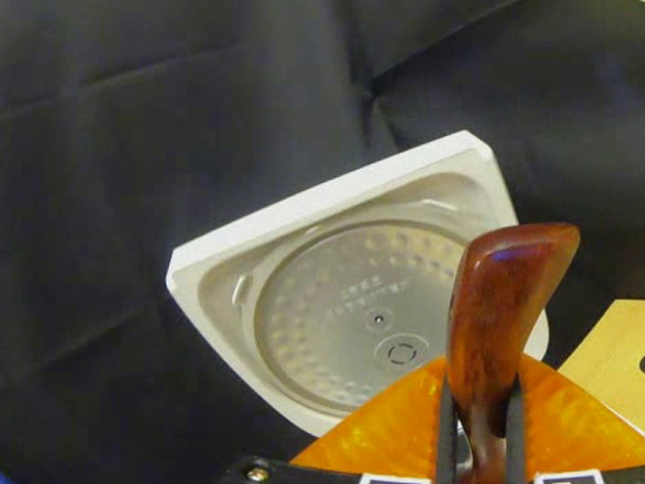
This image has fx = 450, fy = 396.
- For this image, determine the depth of the spot at pixel (200,161). (Unit: m) No need to be exact. Leave out the unit.
= 0.81
- At what distance from the camera does the spot at pixel (315,19) appear? (Unit: m) No need to be exact. Leave out the unit.
= 0.83
- For this image, is the camera closer to the spot at pixel (416,402) or not, when compared with the spot at pixel (156,151)?
= Yes.
- Camera-to-spot at pixel (226,209) range? (Unit: m) No need to be exact. Leave out the unit.
= 0.83
- The spot at pixel (345,215) — depth? (Unit: m) No need to be exact. Leave out the unit.
= 0.27
- What distance is the spot at pixel (256,264) from the camera at? (Unit: m) No need to be exact. Leave out the unit.
= 0.28
